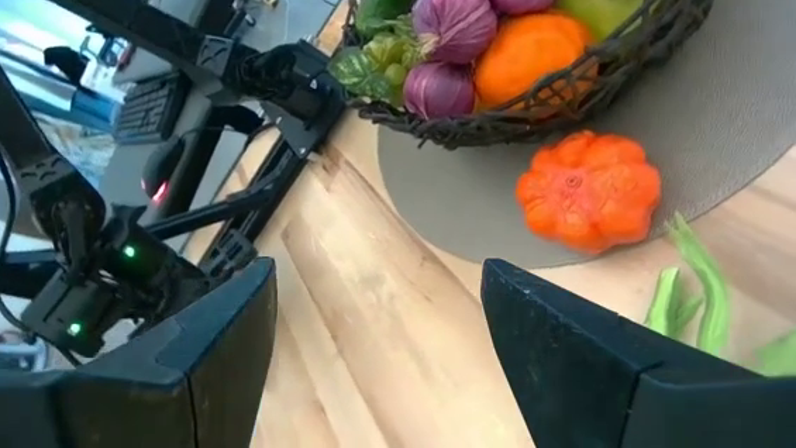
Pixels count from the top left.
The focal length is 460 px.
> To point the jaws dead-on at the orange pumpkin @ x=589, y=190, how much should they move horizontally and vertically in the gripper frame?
Right by 14 cm / down by 3 cm.
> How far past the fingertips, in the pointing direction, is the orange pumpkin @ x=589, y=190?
16 cm.
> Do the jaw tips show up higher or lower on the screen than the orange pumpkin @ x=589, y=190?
Lower.
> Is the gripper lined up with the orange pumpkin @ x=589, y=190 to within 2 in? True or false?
False.
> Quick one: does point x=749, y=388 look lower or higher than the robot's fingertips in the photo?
Lower.
